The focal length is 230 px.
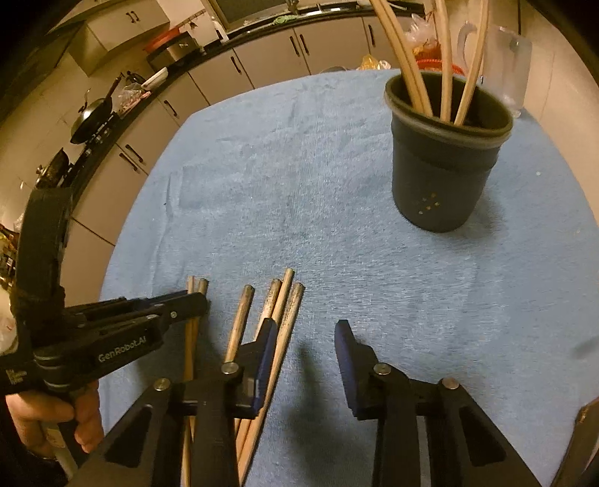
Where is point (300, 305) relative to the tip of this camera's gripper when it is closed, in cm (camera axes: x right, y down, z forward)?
(-0.3, -0.6, 3.5)

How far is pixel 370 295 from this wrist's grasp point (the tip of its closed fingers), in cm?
5.4

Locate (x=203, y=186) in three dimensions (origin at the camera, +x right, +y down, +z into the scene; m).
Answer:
(-0.126, -0.097, 0.258)

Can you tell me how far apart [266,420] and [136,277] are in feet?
0.749

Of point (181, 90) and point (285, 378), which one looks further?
point (181, 90)

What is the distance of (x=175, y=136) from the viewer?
378 millimetres

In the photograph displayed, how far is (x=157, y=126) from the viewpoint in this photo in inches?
33.33

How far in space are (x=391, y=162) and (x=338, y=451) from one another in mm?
244

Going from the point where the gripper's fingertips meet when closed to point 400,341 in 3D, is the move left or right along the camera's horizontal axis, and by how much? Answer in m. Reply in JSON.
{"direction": "right", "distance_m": 0.063}

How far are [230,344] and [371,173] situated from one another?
7.51 inches

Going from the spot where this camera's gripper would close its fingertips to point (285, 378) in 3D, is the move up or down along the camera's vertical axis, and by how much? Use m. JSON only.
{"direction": "down", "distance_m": 0.043}

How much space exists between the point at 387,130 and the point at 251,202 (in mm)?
171

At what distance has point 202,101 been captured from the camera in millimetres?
1129

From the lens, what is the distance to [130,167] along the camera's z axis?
754 mm

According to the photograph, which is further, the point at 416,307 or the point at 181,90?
the point at 181,90

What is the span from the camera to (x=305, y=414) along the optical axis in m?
0.131

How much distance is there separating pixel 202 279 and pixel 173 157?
11.15 inches

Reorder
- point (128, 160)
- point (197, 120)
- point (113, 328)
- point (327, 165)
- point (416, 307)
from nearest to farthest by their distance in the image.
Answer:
point (113, 328)
point (416, 307)
point (327, 165)
point (197, 120)
point (128, 160)

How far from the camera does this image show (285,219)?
19.9 cm

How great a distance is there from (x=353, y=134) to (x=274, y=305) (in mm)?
200

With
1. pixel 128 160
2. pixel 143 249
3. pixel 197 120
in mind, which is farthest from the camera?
pixel 128 160

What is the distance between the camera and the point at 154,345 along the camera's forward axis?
10.5cm

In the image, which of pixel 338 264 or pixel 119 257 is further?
pixel 119 257

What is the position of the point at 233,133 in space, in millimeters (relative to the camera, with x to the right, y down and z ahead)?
(-104, -195, 295)

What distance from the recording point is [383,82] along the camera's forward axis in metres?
0.265

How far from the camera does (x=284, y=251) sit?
186 mm

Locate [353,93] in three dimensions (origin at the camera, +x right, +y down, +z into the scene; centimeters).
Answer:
(7.4, -25.0, 26.5)
